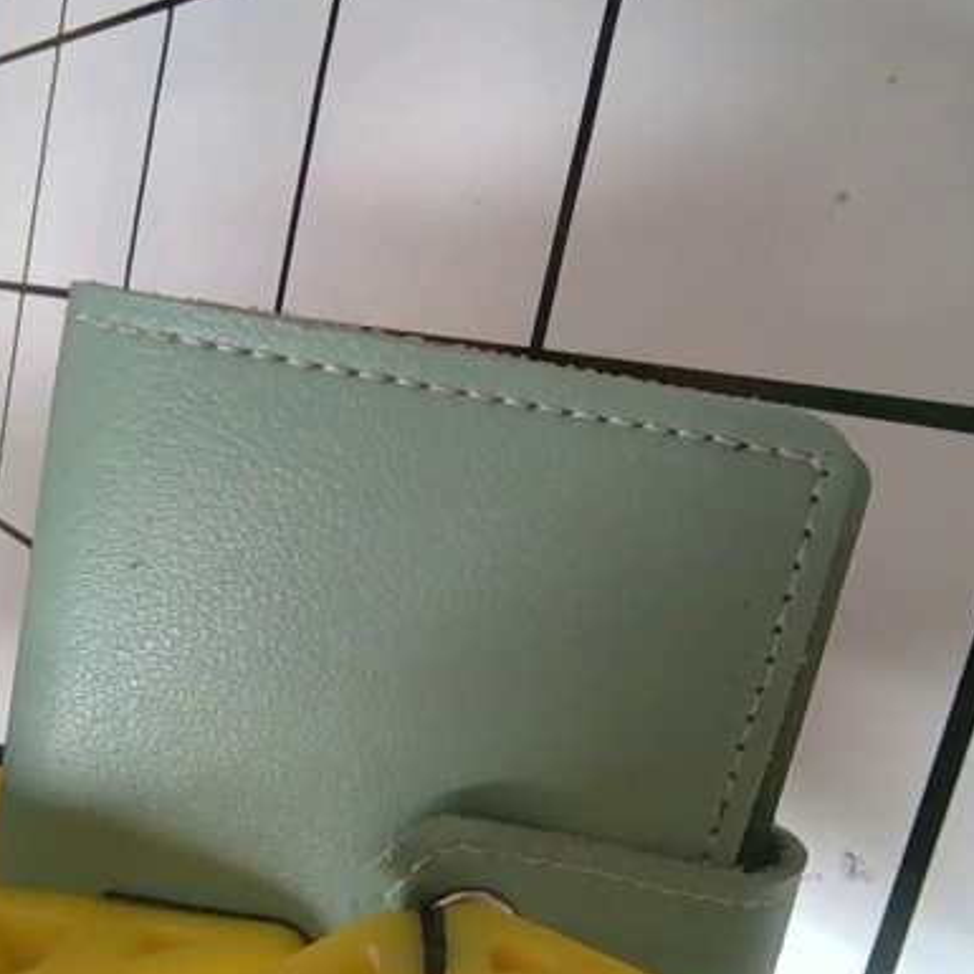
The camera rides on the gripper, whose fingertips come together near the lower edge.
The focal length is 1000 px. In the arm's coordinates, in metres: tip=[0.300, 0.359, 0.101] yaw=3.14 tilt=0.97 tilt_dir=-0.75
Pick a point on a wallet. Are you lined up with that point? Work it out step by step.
Wallet: pixel (406, 621)
Where the gripper would land if lowered vertically: (871, 868)
Gap right in the picture ≈ 0.006 m (measured in the arm's xy plane; from this camera angle, the point appears left of the landing spot)
Gap up in the picture ≈ 0.031 m
Picture right, in the arm's axes = (cos(yaw), sin(yaw)) = (cos(3.14), sin(3.14)) = (-1.000, 0.002)
Picture up, in the arm's axes = (-sin(yaw), cos(yaw)) = (-0.002, -1.000)
Move = gap right * picture right + gap up * picture up = 0.006 * (-1.000, 0.002) + 0.031 * (-0.002, -1.000) = (-0.006, -0.031) m
New position = tip + move = (0.300, 0.359) + (-0.006, -0.031) = (0.294, 0.328) m
Length of the move = sqrt((-0.006)^2 + (-0.031)^2) = 0.032 m
Lined up (within 0.02 m)? 0.032 >= 0.02, so no
